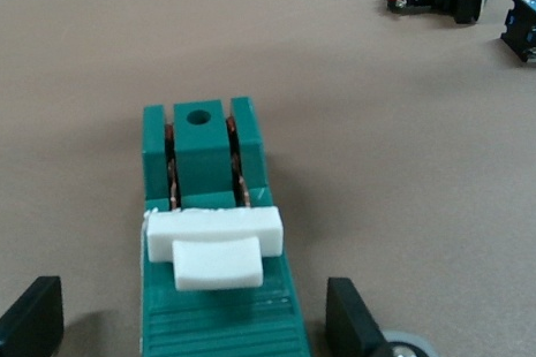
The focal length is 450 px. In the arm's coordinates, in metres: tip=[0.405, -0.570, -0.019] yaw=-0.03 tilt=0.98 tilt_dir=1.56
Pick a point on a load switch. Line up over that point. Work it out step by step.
Load switch: pixel (223, 314)
Spot straight below the gripper: (193, 303)
Gap right in the picture ≈ 0.012 m
Gap up in the picture ≈ -0.025 m
Picture right, in the arm's axes = (cos(yaw), sin(yaw)) = (cos(-0.03), sin(-0.03)) = (1.000, -0.030)
Picture up, in the arm's axes = (-sin(yaw), cos(yaw)) = (0.030, 1.000)
Move = gap right × picture right + gap up × picture up = 0.012 × (1.000, -0.030) + (-0.025) × (0.030, 1.000) = (0.011, -0.025) m
New position = tip + move = (0.405, -0.570) + (0.011, -0.025) = (0.416, -0.595) m
Distance to move = √(0.011² + (-0.025)²) = 0.027 m
Lined up already (within 0.02 m)? 0.027 ≥ 0.02, so no
